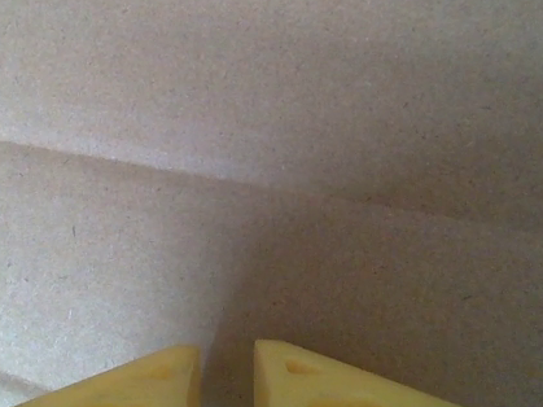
Q1. Depth to the spot at <397, 197>, please. I need it in centimetres. Tell me briefly.
A1. Around 9.1 cm.

Q2. Where along the depth axis is the spot at <530, 62>, counting from the camera (centimetres)? Answer in a sentence.
A2. Its depth is about 8.5 cm.

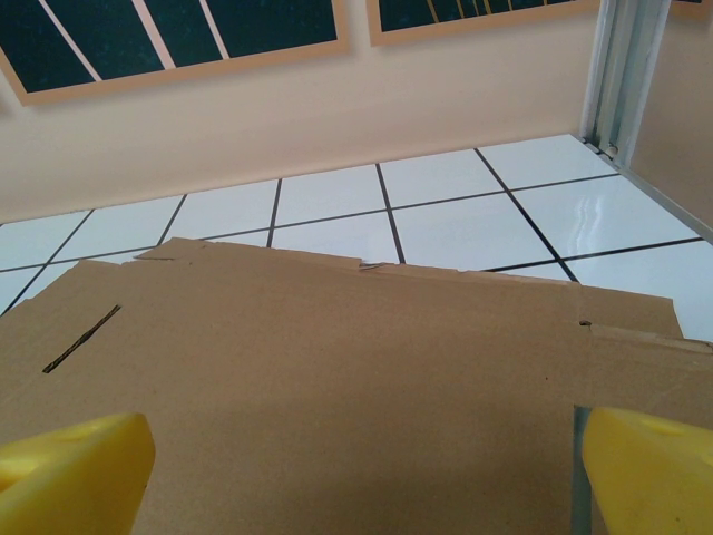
Q3. Depth to the spot at <280, 230>, please. I need it in centimetres. Tell me briefly.
A3. Around 36.7 cm.

Q4. Where along the depth axis is the spot at <604, 451>, counting from the camera (centimetres)? Answer in a sentence.
A4. Its depth is about 8.5 cm.

